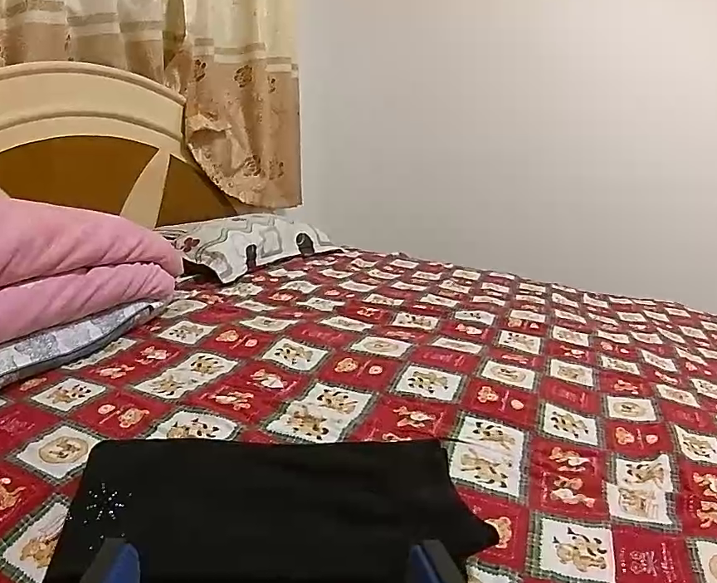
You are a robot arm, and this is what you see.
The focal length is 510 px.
- Looking at this photo, what's the depth of the surface at x=178, y=222? Report lengths in millimeters. No need to be exact.
- 1449 millimeters.
- Compute the norm of the vector from the surface at x=49, y=518 to the surface at x=470, y=305. Report lengths in millimeters. No need to be exact.
- 907 millimeters.
- What's the length of the vector from the surface at x=125, y=191 to the surface at x=178, y=222? Report lengths in millimeters. No need to be exact.
- 241 millimeters.
- What depth does the camera see the surface at x=49, y=518 at? Report lengths in millimeters. No need to be exact.
- 329 millimeters.
- Depth estimate for the surface at x=470, y=305, please. Report lengths in millimeters. No need to be exact.
- 1078 millimeters.
- Is the surface at x=501, y=79 more remote from the camera than the surface at x=623, y=420? Yes or no?
- Yes.
- distance from camera to the surface at x=125, y=191? Report lengths in millimeters. No need to be exact.
- 1229 millimeters.
- Estimate how far the surface at x=623, y=420 lies from the surface at x=53, y=305 in the physical scene. Report lengths in millimeters. No need to be exact.
- 800 millimeters.
